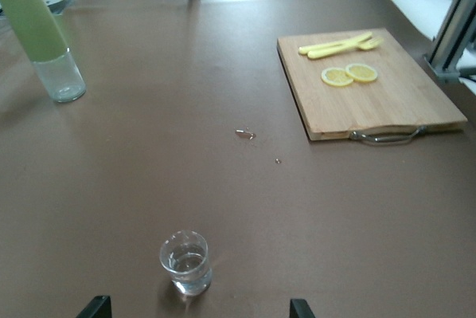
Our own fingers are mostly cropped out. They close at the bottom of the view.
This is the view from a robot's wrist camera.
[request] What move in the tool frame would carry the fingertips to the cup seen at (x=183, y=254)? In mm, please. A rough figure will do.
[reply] left: 35 mm, down: 37 mm, forward: 199 mm
